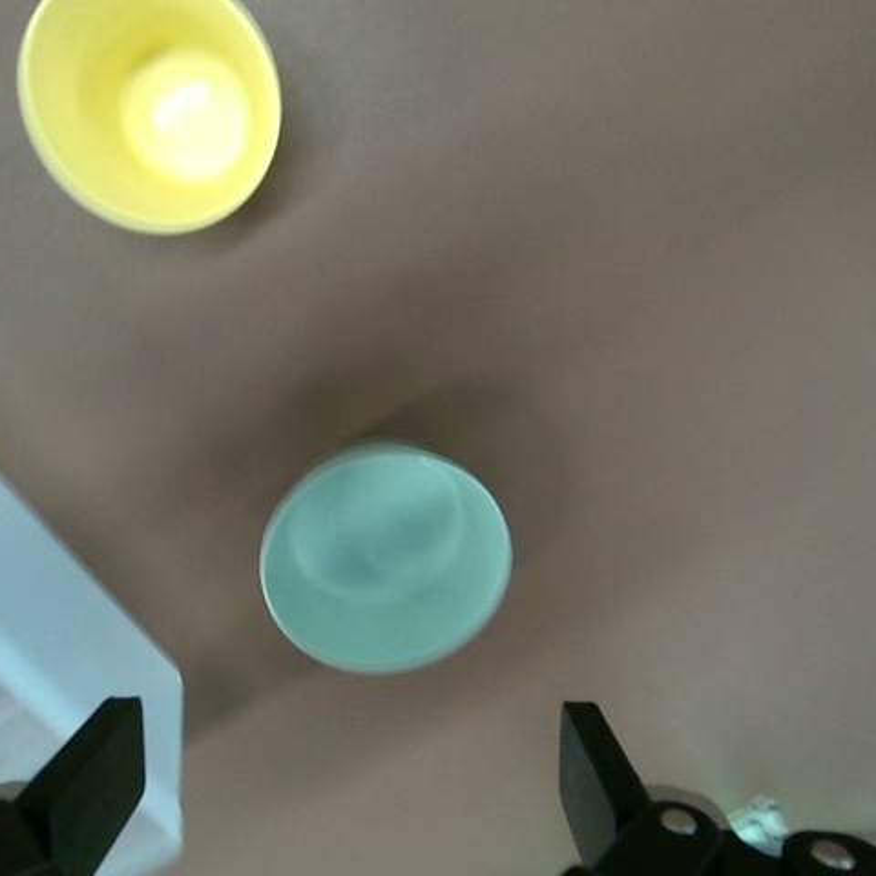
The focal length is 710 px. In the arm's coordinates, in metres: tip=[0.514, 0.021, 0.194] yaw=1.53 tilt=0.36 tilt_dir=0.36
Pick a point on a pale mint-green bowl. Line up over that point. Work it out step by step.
Pale mint-green bowl: at (387, 546)
Spot straight below the gripper: (317, 409)
Offset right in the picture: about 0.032 m
Offset up in the picture: about -0.082 m
Picture right, in the arm's axes = (cos(yaw), sin(yaw)) = (cos(1.53), sin(1.53)) = (0.041, 0.999)
Picture up, in the arm's axes = (-sin(yaw), cos(yaw)) = (-0.999, 0.041)
Move = offset right * picture right + offset up * picture up = 0.032 * (0.041, 0.999) + (-0.082) * (-0.999, 0.041) = (0.083, 0.029) m
Target = tip + move = (0.514, 0.021) + (0.083, 0.029) = (0.597, 0.050) m
Distance to move = sqrt(0.083^2 + 0.029^2) = 0.088 m
Already lined up (within 0.02 m)? 0.088 >= 0.02, so no
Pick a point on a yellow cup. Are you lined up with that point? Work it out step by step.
Yellow cup: at (148, 95)
Spot straight below the gripper: (317, 409)
Offset right in the picture: about -0.058 m
Offset up in the picture: about 0.141 m
Picture right, in the arm's axes = (cos(yaw), sin(yaw)) = (cos(1.53), sin(1.53)) = (0.041, 0.999)
Picture up, in the arm's axes = (-sin(yaw), cos(yaw)) = (-0.999, 0.041)
Move = offset right * picture right + offset up * picture up = -0.058 * (0.041, 0.999) + 0.141 * (-0.999, 0.041) = (-0.143, -0.052) m
Target = tip + move = (0.514, 0.021) + (-0.143, -0.052) = (0.371, -0.031) m
Distance to move = sqrt((-0.143)^2 + (-0.052)^2) = 0.152 m
Lined up (within 0.02 m)? 0.152 >= 0.02, so no
